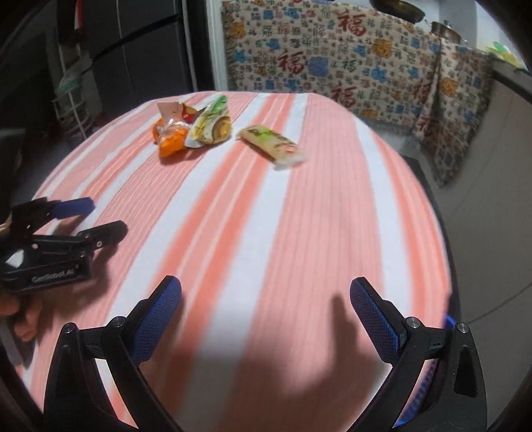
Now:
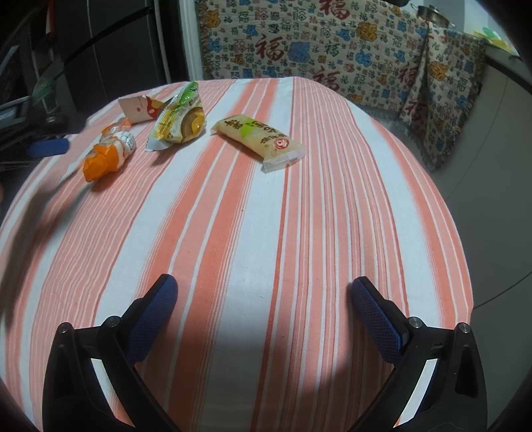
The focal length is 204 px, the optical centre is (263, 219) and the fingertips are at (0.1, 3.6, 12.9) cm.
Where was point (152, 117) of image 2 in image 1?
[185, 121]
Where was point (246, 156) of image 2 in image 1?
[262, 158]
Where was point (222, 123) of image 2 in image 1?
[245, 131]
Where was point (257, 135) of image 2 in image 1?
[272, 142]
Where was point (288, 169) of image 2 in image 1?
[293, 170]
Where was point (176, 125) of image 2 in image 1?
[208, 129]
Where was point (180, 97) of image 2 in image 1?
[212, 107]
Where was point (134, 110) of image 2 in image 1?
[170, 113]
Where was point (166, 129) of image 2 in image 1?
[200, 132]
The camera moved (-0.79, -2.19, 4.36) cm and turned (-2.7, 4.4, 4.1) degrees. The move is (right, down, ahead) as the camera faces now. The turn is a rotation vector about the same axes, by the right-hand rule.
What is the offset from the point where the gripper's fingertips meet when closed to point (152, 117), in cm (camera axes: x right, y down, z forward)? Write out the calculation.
Same point in image 1: (185, 121)
Lens distortion: too large to triangulate
Depth: about 22.5 cm
Right of the camera: about -15.4 cm
Down from the camera: about -14.1 cm
From the fingertips = (right, down, depth) - fingertips = (-15.4, -14.1, 22.5) - (0.1, 3.6, 12.9) = (-15.5, -17.7, 9.6) cm
Between the fingers? no
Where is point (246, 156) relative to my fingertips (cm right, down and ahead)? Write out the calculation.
Same point in image 1: (262, 158)
Lens distortion: small
Without the rotation = (262, 158) rotated by (2.7, -4.4, -4.1) degrees = (241, 148)
Shift in y = 148 - 156 = -8 px, too small to triangulate
Depth: about 17.1 cm
Right of the camera: about -1.4 cm
Down from the camera: about -5.5 cm
From the fingertips = (right, down, depth) - fingertips = (-1.4, -5.5, 17.1) - (0.1, 3.6, 12.9) = (-1.5, -9.1, 4.2) cm
Between the fingers? no
